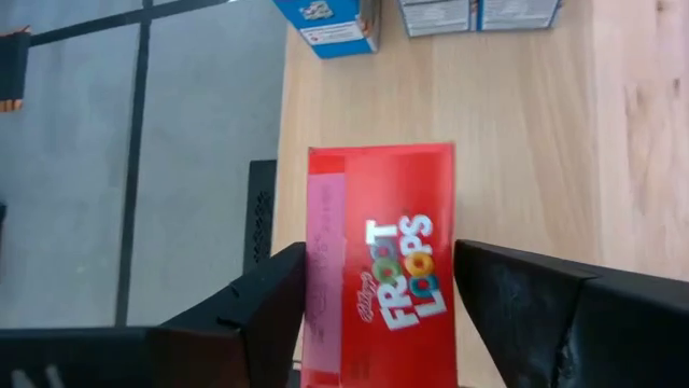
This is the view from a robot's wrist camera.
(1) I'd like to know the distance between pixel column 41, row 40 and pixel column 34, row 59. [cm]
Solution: Approx. 11.7 cm
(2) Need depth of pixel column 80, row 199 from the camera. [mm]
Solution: Approx. 1698 mm
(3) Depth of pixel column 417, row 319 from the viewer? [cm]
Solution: Approx. 9.2 cm
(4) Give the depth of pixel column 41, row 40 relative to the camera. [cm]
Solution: Approx. 196.0 cm
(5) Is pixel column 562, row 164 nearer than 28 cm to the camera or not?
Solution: Yes
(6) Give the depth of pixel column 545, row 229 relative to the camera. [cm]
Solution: Approx. 19.1 cm
